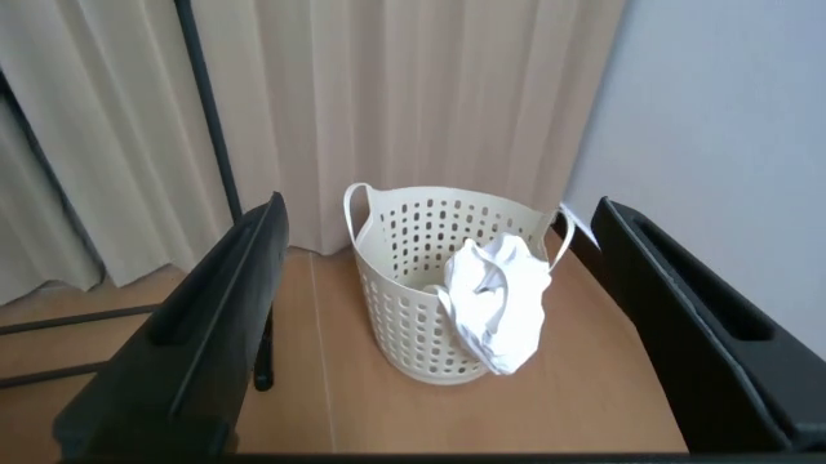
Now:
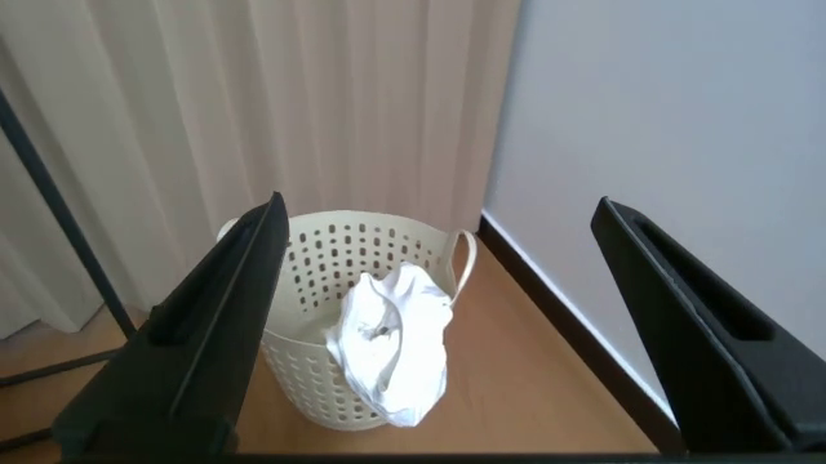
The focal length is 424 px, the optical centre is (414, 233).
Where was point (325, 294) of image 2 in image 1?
[415, 264]
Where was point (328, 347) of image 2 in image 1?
[439, 297]
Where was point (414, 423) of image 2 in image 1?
[512, 371]
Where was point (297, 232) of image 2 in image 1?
[399, 204]
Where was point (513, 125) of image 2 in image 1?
[603, 121]
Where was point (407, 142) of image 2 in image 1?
[499, 131]
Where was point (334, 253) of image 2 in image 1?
[429, 226]
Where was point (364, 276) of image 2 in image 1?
[468, 242]
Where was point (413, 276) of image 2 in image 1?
[515, 244]
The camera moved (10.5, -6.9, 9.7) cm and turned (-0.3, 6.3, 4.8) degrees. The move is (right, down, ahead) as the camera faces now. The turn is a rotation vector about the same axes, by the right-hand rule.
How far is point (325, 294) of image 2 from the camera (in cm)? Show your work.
Same point in image 1: (415, 264)
Lens distortion: small
Corrected for the turn = (415, 264) rotated by (0.3, -6.3, -4.8) degrees = (371, 264)
Shift in x = 371 − 325 = 46 px
Pixels from centre = 371 − 414 = -43 px
Depth = (focal length × move right − pixels from centre × move ahead) ÷ shift = (424 × 10.5 − (-43) × 9.7) ÷ 46 = (4452 − (-417.1)) ÷ 46 = 4869.1 ÷ 46 = 105.9 cm
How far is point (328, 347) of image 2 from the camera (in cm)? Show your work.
Same point in image 1: (439, 297)
Lens distortion: small
Corrected for the turn = (439, 297) rotated by (0.3, -6.3, -4.8) degrees = (398, 294)
Shift in x = 398 − 328 = 70 px
Pixels from centre = 398 − 414 = -16 px
Depth = (focal length × move right − pixels from centre × move ahead) ÷ shift = (424 × 10.5 − (-16) × 9.7) ÷ 70 = (4452 − (-155.2)) ÷ 70 = 4607.2 ÷ 70 = 65.8 cm
